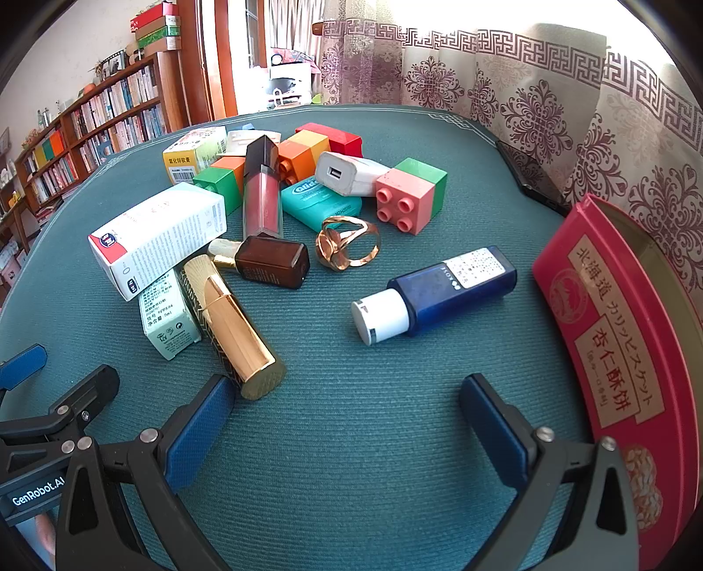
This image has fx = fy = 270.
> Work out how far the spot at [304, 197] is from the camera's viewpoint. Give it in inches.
6.5in
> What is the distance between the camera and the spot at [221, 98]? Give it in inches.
46.7in
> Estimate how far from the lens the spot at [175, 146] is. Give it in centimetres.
18.1cm
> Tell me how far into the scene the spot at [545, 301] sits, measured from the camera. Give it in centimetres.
13.4cm
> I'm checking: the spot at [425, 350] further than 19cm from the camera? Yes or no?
no
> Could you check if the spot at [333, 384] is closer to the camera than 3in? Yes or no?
no
